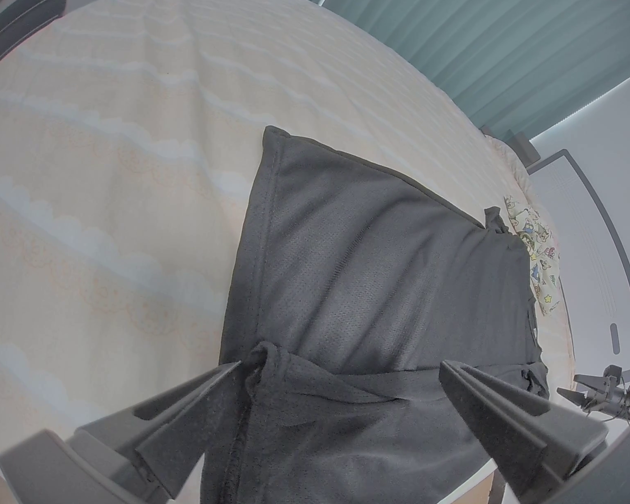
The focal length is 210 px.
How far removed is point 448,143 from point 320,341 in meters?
0.537

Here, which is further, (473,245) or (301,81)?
(473,245)

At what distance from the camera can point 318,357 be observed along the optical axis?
4.34 inches

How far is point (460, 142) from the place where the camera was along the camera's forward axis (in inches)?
19.66

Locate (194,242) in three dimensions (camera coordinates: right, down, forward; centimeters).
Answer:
(-6.6, -0.6, 11.1)

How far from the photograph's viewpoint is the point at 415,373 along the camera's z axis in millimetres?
131

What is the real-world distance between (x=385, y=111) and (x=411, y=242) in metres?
0.256

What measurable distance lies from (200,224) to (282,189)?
0.191 ft

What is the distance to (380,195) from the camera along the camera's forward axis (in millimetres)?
188

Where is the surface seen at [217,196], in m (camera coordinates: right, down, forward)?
(-0.061, -0.035, 0.127)

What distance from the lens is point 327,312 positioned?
0.124m

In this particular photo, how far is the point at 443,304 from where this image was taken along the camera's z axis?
0.179 meters

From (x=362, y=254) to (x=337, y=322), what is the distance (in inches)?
2.14

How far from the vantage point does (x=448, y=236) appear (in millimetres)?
223

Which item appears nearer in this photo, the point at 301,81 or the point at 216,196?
the point at 216,196

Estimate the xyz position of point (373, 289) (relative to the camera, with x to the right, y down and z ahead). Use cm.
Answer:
(4.0, 2.6, 14.5)

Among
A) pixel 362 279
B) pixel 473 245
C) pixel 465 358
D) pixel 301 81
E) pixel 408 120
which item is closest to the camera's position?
pixel 362 279

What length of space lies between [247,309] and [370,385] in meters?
0.085

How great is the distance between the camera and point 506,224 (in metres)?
0.432

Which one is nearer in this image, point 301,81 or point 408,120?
point 301,81

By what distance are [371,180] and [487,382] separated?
0.579 feet

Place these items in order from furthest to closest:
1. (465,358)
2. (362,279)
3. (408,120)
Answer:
(408,120)
(465,358)
(362,279)

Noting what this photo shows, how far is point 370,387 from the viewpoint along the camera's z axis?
4.39 inches
